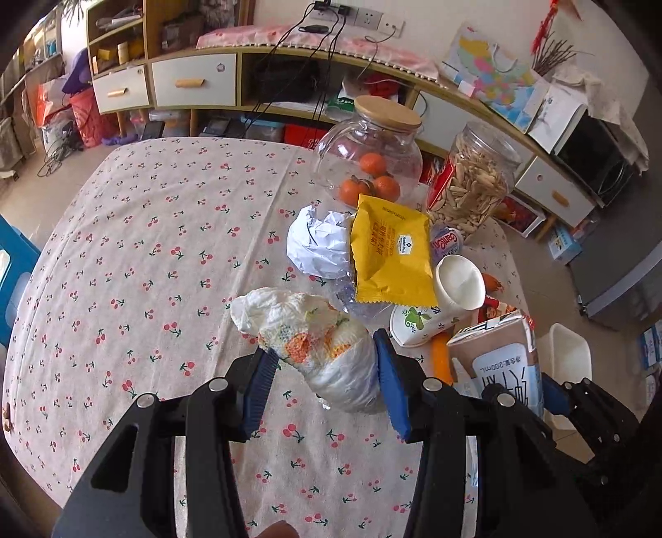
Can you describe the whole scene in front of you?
A table with a patterned cloth stands in a cluttered room, with two clear jars and a pile of packaging and other litter on its right half. Dark gripper arms with blue tips reach in from the bottom, around a bundled white item. Behind the table are a long curved desk with white drawers, cables and assorted household things.
What's the depth of the yellow snack bag at (389, 257) in this frame? Measure in m. Leave out the unit.
0.204
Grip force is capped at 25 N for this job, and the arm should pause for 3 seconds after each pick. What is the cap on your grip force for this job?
25 N
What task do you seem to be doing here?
You seem to be picking up rubbish to clear the table.
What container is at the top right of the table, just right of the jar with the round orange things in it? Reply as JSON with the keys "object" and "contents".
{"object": "clear jar", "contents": "tan, peanut-like pieces"}
Tell which is farther away: the crumpled white paper ball at (319, 244) or the spot at pixel (319, 311).
crumpled white paper ball at (319, 244)
Can you tell how far the cherry-print tablecloth at (166, 248) is from the camera? Measure in m. Leave out the unit.
0.243
